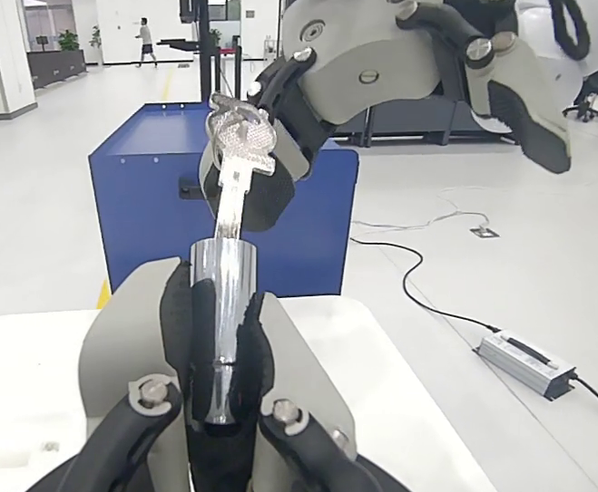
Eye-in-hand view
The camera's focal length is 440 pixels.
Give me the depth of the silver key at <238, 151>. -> Approx. 143 millimetres.
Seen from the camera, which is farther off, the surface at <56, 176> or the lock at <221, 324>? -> The surface at <56, 176>.
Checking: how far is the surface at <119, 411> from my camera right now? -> Approx. 79 millimetres.
